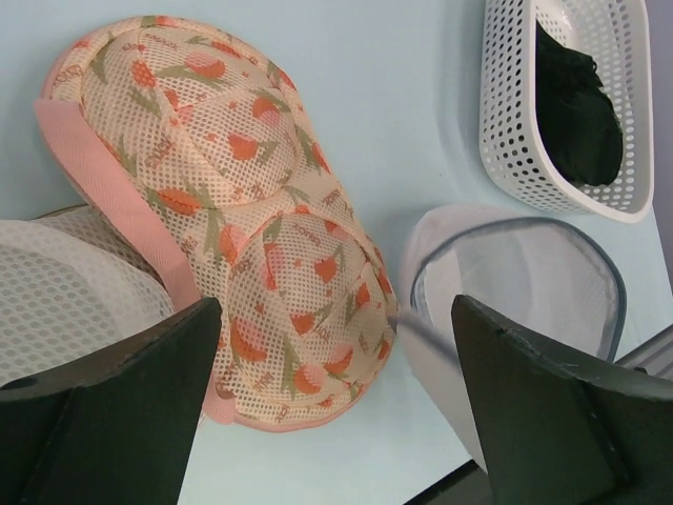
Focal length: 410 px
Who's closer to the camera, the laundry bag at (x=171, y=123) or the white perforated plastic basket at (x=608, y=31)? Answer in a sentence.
Out of the laundry bag at (x=171, y=123) and the white perforated plastic basket at (x=608, y=31), closest to the camera is the laundry bag.
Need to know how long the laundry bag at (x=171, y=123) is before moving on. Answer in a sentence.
Physically, the laundry bag at (x=171, y=123) is about 307 millimeters in length.
